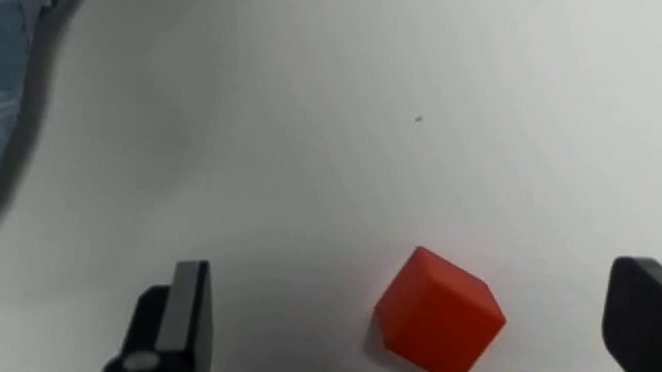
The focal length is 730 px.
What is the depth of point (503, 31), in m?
0.397
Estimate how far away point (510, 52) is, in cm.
40.0
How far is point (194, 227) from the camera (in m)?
0.440
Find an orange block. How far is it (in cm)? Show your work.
Pixel: (439, 316)
Edge pixels: (390, 285), (485, 348)
Apparent size = sqrt((485 - 390)**2 + (348 - 285)**2) = 114 px
Actual size ~ 6.3 cm
Distance from the camera = focal length * actual size / apparent size = 730 * 6.3 / 114 = 40.3 cm
